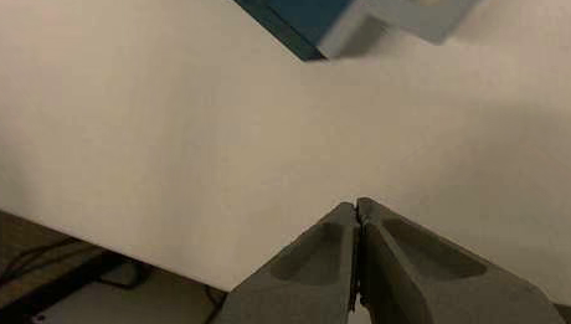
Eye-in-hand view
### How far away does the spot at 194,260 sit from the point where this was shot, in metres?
about 0.441 m

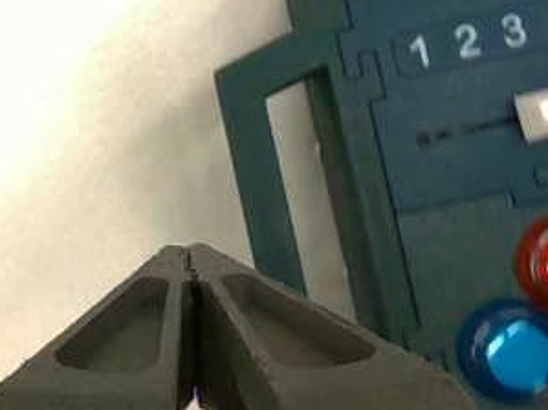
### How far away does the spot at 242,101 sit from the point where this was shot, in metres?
about 0.278 m

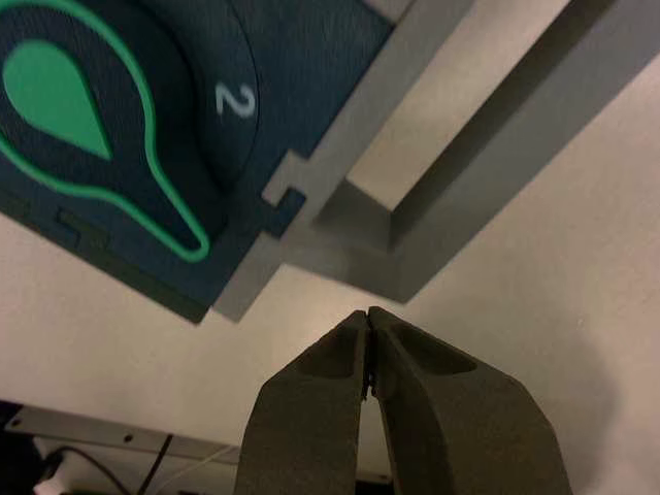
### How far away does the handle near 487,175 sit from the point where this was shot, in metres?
about 0.106 m

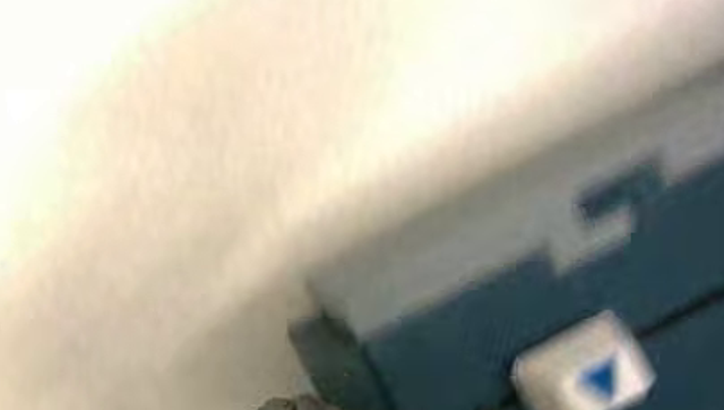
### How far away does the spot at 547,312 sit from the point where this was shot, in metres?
about 0.157 m

